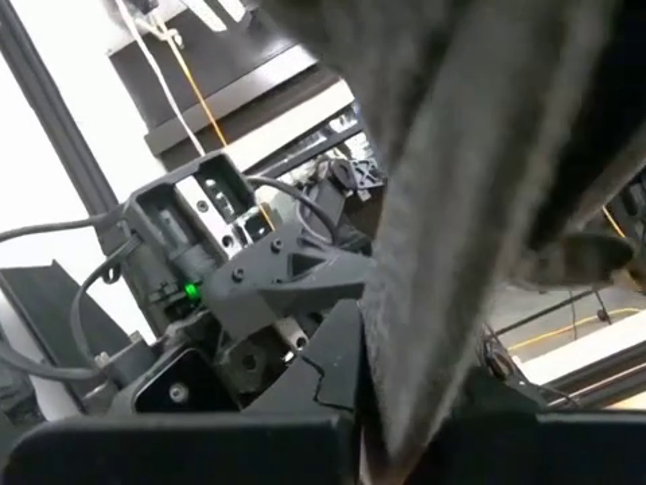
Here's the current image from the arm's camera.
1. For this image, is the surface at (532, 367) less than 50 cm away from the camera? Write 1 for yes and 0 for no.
0
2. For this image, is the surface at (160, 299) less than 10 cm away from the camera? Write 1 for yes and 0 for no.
0
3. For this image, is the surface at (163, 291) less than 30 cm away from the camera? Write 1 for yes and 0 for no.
1
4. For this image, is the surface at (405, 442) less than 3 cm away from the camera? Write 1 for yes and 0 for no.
0
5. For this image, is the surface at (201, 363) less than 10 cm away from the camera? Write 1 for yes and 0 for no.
0
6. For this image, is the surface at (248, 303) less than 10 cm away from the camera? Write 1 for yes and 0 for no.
0
